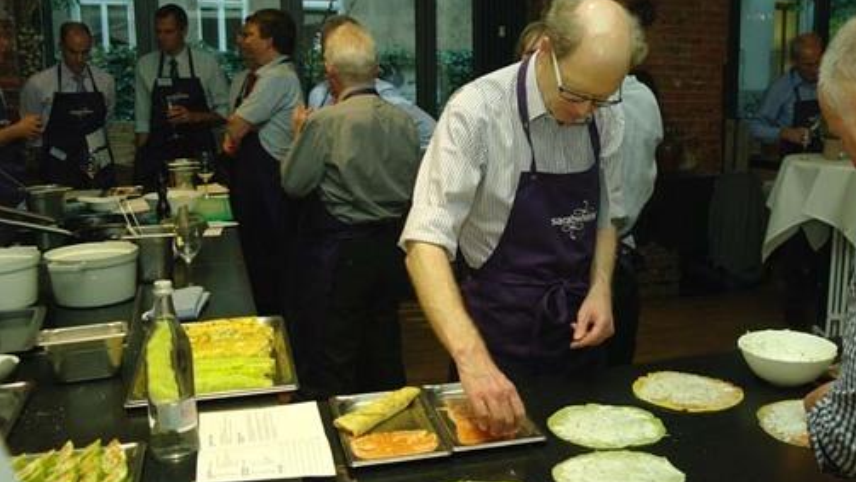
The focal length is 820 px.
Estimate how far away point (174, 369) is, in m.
1.279
